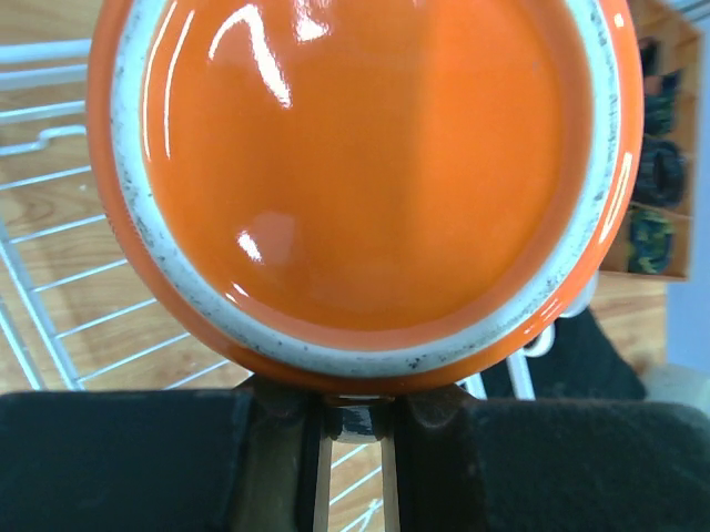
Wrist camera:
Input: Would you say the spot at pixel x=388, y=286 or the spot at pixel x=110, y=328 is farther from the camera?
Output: the spot at pixel x=110, y=328
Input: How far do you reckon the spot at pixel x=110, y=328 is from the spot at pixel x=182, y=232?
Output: Around 24.5 cm.
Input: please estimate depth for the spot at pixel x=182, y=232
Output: The spot at pixel x=182, y=232 sits about 7.3 cm away.
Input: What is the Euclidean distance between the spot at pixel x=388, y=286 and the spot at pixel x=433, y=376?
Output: Estimated: 1.8 cm.
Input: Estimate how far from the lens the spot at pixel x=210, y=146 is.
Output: 7.6 cm or so.
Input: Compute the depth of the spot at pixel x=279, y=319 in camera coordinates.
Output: About 7.5 cm from the camera.
